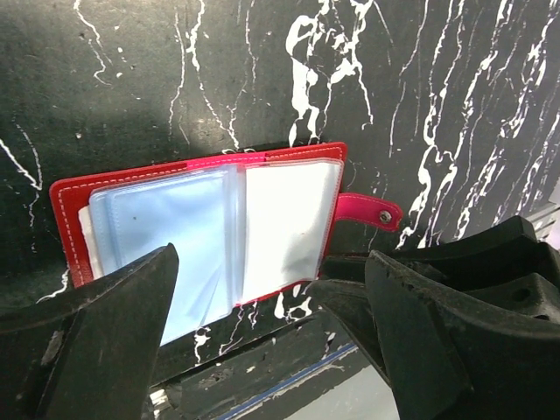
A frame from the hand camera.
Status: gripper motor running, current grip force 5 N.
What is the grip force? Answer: 5 N
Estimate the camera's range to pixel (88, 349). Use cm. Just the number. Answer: 8.0
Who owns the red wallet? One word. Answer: Unknown
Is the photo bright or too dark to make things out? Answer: Bright enough to see clearly
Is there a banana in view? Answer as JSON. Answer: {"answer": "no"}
